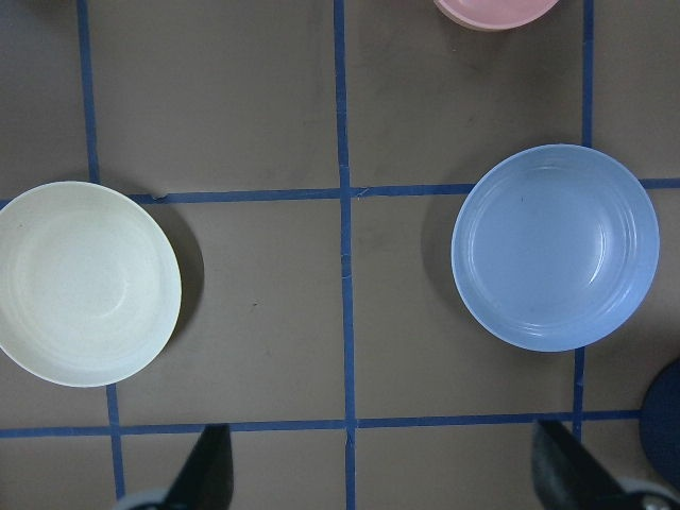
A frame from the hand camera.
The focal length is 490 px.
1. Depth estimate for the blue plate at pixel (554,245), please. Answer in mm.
I'd say 493 millimeters.
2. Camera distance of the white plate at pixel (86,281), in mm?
The white plate at pixel (86,281) sits about 495 millimeters away.
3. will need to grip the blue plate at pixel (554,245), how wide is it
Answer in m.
Close to 0.199 meters.
